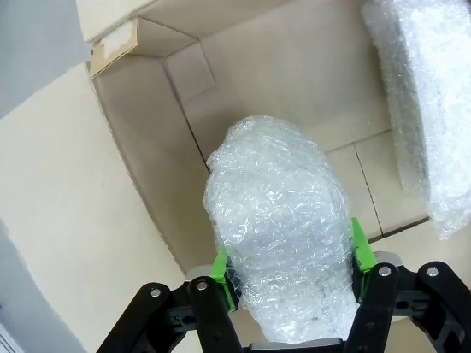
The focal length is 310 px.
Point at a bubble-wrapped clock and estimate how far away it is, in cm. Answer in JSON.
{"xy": [278, 229], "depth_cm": 11.6}
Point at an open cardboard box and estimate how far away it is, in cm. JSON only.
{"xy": [256, 71], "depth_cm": 24.0}
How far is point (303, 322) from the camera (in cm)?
12.6
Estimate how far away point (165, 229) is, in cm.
17.1
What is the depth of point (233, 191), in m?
0.12
